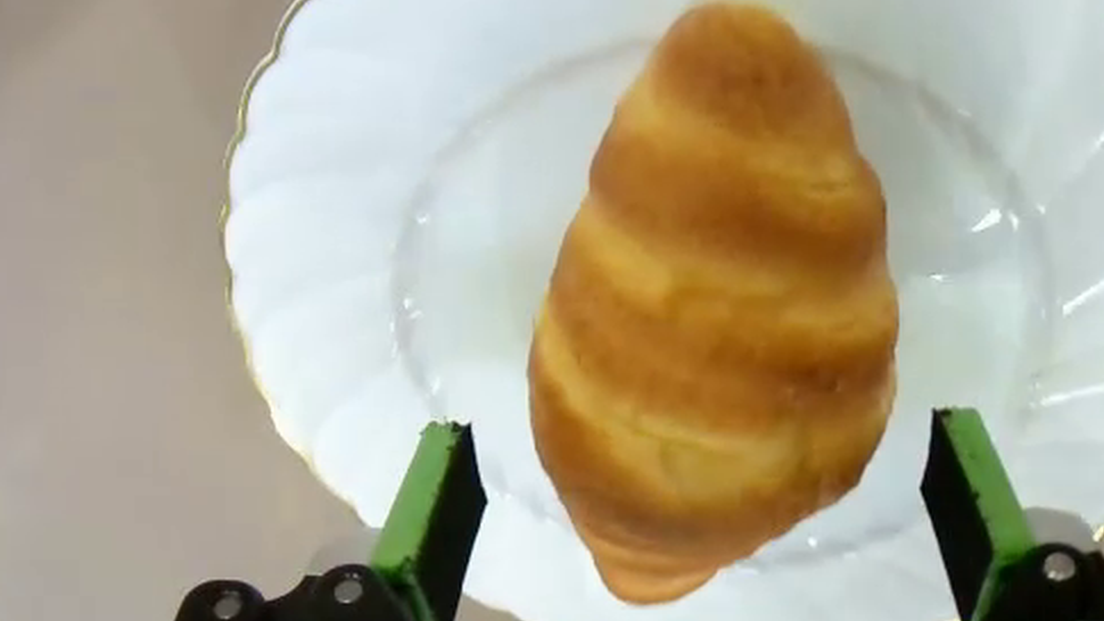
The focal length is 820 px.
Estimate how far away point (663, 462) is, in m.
0.13
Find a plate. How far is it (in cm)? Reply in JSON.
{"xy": [347, 174], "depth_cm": 15.6}
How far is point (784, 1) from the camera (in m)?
0.13
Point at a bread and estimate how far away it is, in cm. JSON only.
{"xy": [713, 294], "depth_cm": 12.2}
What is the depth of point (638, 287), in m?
0.13
